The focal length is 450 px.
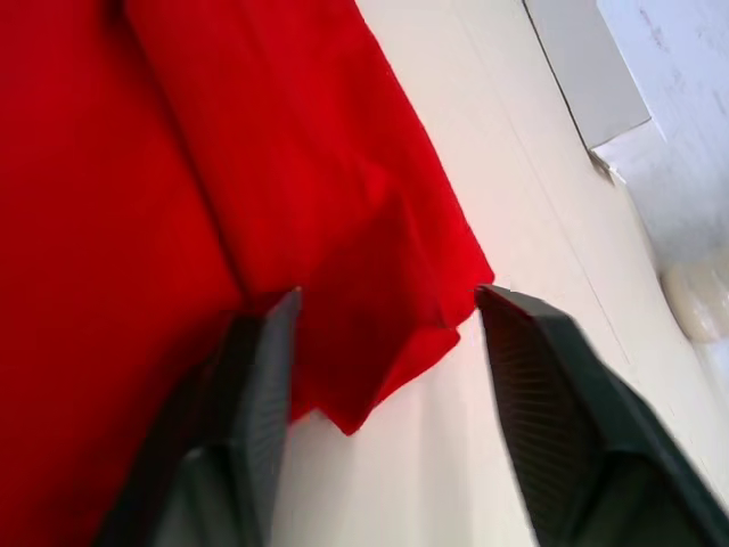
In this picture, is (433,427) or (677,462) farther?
(433,427)

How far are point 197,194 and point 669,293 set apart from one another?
1.840ft

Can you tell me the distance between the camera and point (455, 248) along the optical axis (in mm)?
140

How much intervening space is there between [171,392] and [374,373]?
5.2cm

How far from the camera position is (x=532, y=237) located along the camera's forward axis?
0.234 metres

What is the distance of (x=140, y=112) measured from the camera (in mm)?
92

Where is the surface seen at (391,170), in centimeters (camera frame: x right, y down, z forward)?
(0.8, -3.1, 13.9)

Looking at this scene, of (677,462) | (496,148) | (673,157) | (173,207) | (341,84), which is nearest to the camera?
(677,462)

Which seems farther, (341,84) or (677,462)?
(341,84)

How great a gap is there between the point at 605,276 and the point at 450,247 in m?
0.230

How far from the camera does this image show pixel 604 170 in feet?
1.712

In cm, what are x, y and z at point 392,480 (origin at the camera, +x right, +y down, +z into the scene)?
(0.6, 4.7, 10.0)

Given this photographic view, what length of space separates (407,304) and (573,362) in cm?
5.0

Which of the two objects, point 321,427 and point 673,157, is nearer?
point 321,427

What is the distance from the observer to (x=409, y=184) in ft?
0.457

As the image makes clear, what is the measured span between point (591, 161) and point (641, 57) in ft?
0.781

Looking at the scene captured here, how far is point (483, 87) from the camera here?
0.282m

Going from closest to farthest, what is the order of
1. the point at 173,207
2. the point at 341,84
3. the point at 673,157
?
the point at 173,207 < the point at 341,84 < the point at 673,157

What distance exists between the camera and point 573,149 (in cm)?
41.7

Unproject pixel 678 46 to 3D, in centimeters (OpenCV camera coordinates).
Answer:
(40.3, -28.8, 56.5)

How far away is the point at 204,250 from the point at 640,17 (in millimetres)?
705

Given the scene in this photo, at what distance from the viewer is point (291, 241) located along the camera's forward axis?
108 millimetres

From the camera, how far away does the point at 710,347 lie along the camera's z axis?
0.541 metres
